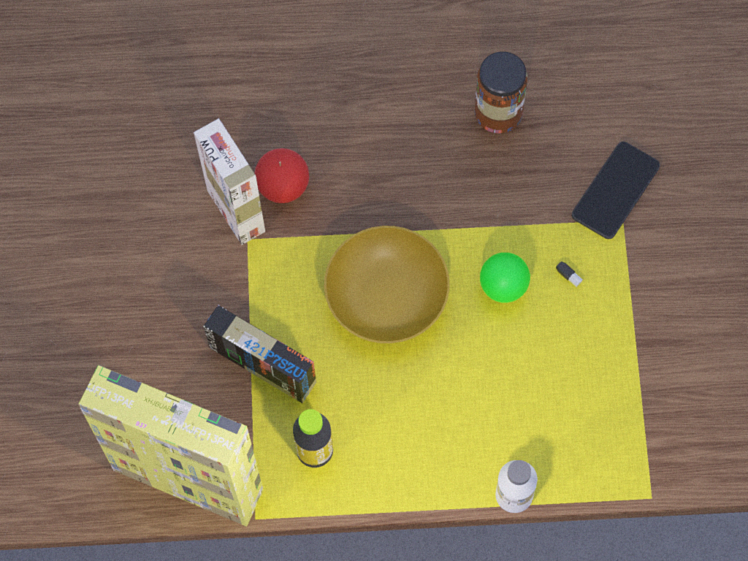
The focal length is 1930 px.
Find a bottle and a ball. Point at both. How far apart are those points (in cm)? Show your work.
Bottle: pixel (313, 439), depth ≈ 248.7 cm
Ball: pixel (505, 277), depth ≈ 261.1 cm
Offset in the image plane ≈ 33.0 cm
Depth offset = 261.1 − 248.7 = 12.4 cm
Straight-line distance = √(offset in the image plane² + depth offset²) = √(33.0² + 12.4²) = 35.3 cm
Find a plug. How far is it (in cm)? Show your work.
Location: (568, 273)
Opposite edges: (558, 263), (578, 284)
Size in the image = √((578 − 558)² + (284 − 263)²) = 29 px
Physical size ≈ 3.9 cm
Distance = focal length × physical size ÷ size in the image = 1930 × 3.9 ÷ 29 = 259.6 cm
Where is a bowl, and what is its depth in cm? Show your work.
Location: (386, 284)
Opposite edges: (324, 284), (448, 284)
Size in the image = 448 − 324 = 124 px
Physical size ≈ 17.0 cm
Distance = focal length × physical size ÷ size in the image = 1930 × 17.0 ÷ 124 = 264.6 cm
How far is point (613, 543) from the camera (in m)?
3.418
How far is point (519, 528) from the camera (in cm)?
343.0
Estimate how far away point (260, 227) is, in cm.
268.8
